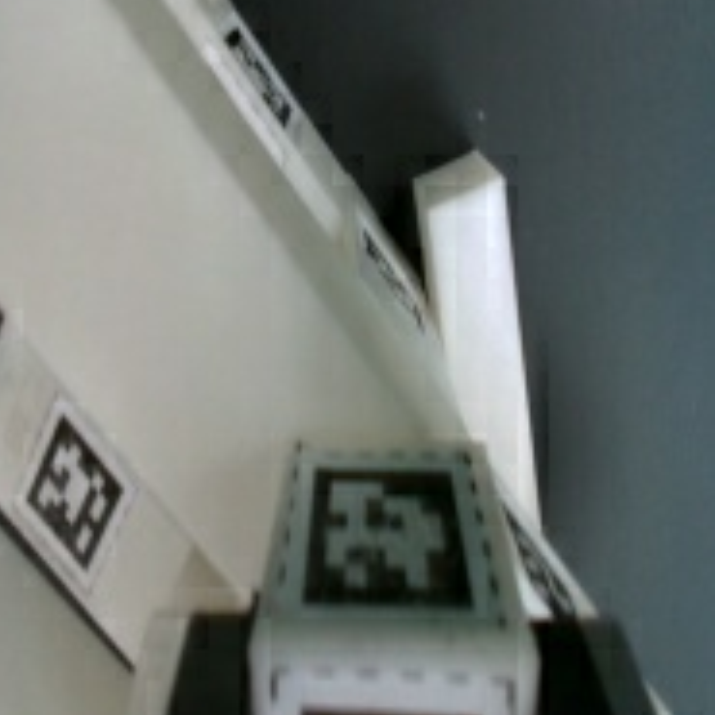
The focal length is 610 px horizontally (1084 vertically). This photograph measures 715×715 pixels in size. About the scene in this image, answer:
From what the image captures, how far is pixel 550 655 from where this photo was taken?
7.4 cm

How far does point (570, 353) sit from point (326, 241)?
0.12 metres

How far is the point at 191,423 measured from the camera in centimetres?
9.2

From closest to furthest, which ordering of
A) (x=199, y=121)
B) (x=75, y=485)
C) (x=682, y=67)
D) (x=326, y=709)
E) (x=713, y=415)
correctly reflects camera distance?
(x=326, y=709) < (x=199, y=121) < (x=75, y=485) < (x=682, y=67) < (x=713, y=415)

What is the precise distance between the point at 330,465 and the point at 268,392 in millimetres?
11

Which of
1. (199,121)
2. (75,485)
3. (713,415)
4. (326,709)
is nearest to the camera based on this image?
(326,709)

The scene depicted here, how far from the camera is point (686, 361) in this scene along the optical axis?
206mm

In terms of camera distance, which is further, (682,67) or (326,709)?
(682,67)

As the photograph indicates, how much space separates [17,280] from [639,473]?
19.4 cm

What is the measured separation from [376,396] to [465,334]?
0.257ft

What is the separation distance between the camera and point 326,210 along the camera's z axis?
158 millimetres

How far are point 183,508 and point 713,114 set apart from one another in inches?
6.97

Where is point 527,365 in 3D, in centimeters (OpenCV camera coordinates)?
(5.6, 0.1, 20.4)

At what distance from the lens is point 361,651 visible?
2.52 inches

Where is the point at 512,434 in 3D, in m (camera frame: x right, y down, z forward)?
(0.043, 0.012, 0.172)

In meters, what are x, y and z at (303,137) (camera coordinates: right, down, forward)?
(-0.015, -0.035, 0.171)

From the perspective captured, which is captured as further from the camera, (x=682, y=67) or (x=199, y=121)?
(x=682, y=67)

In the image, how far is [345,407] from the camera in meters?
0.09

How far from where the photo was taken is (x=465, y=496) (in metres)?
0.08

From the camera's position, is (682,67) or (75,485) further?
(682,67)

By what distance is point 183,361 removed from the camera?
0.09 metres

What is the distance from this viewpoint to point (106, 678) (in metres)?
0.13

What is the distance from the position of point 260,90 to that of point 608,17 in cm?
10.5
